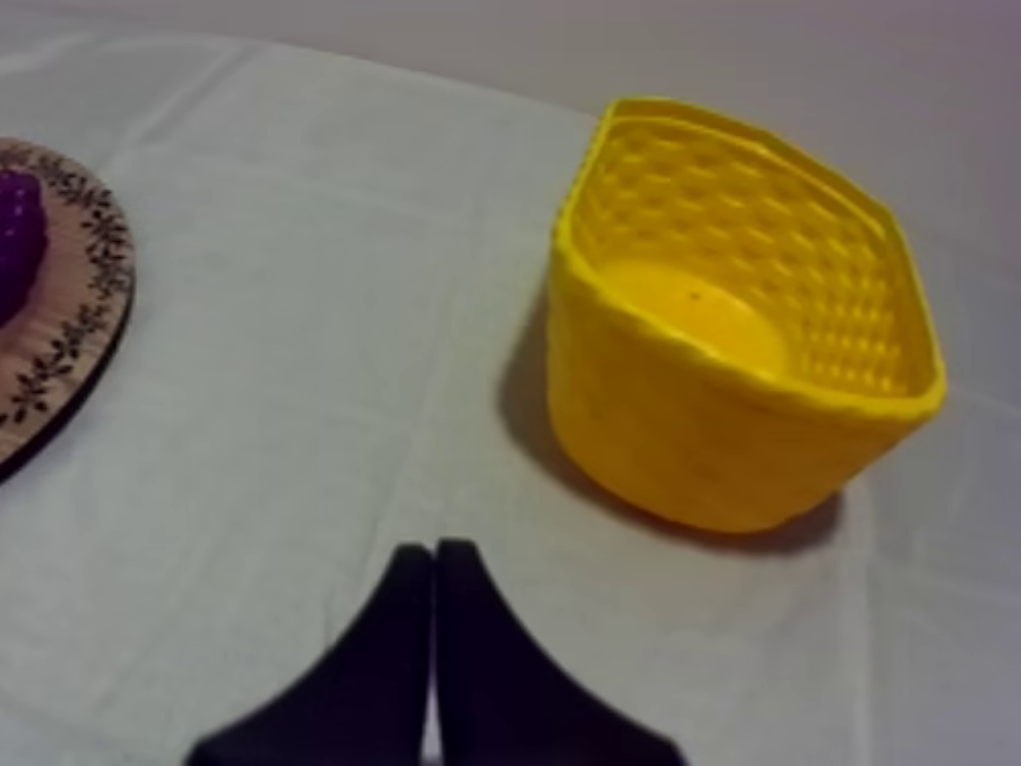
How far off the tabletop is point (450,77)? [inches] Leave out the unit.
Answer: 0.0
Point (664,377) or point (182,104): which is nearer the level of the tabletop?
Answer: point (182,104)
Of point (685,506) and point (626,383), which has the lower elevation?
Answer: point (685,506)
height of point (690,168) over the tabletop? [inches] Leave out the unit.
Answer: 2.8
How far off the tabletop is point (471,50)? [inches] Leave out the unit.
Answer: 1.0
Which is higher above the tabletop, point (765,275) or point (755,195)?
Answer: point (755,195)
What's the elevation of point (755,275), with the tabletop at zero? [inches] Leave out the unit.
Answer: 0.9
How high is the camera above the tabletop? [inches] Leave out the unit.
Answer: 10.5
